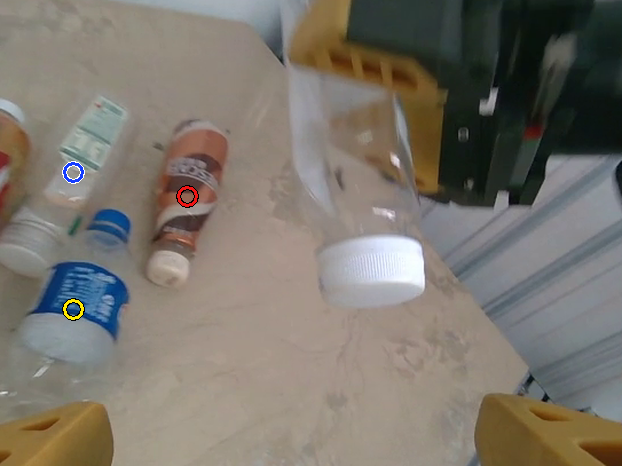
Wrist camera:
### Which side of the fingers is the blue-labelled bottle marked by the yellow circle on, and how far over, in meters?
0.129 to the left

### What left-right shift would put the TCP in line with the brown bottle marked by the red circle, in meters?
0.087 to the left

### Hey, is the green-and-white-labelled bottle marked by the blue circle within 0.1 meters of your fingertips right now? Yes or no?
No

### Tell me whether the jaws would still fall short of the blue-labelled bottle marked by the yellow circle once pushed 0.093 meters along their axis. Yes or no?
Yes

